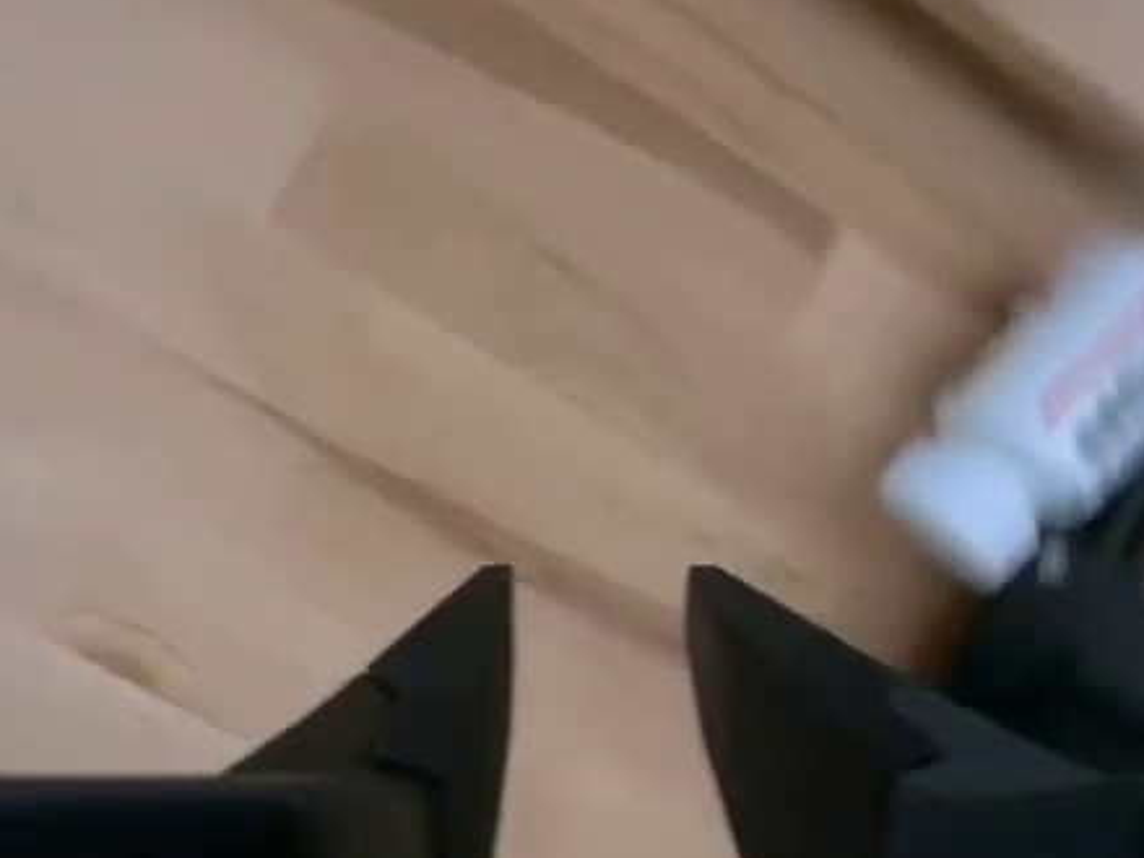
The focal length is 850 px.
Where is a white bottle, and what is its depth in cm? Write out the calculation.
Pixel: (1111, 365)
Edges: (999, 341), (1130, 472)
Size in pixels = √((1130 - 999)² + (472 - 341)²) = 185 px
Actual size ≈ 4.9 cm
Depth = focal length × actual size / size in pixels = 850 × 4.9 / 185 = 22.5 cm
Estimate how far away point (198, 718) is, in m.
0.253
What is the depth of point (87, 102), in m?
0.239
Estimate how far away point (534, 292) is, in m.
0.256
